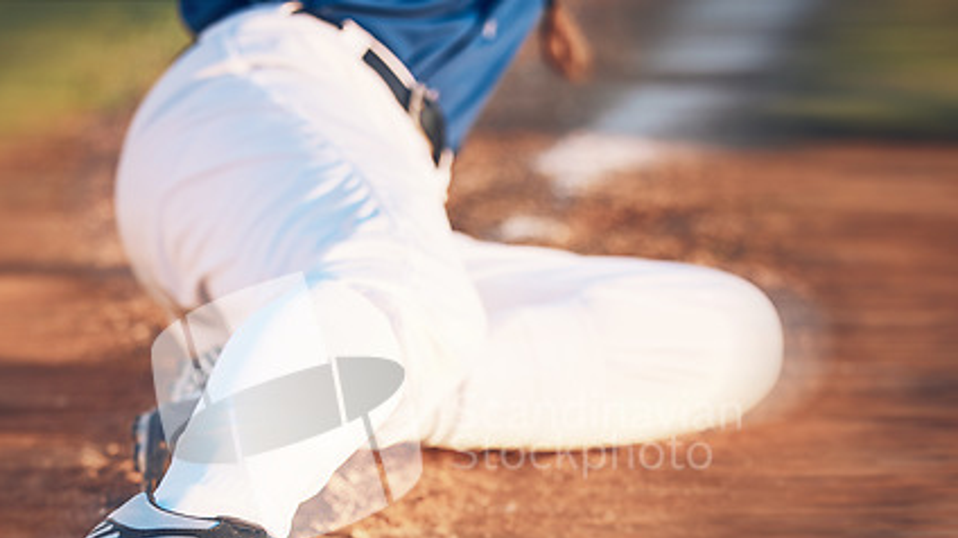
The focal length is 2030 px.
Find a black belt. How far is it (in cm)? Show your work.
Location: (407, 98)
Edges: (301, 7), (446, 157)
Size in pixels = sqrt((446 - 301)**2 + (157 - 7)**2) = 209 px
Real size ~ 20.0 cm
Depth = focal length * real size / size in pixels = 2030 * 20.0 / 209 = 194.3 cm
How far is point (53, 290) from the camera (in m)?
2.362
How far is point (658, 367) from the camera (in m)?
1.878
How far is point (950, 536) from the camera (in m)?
1.736
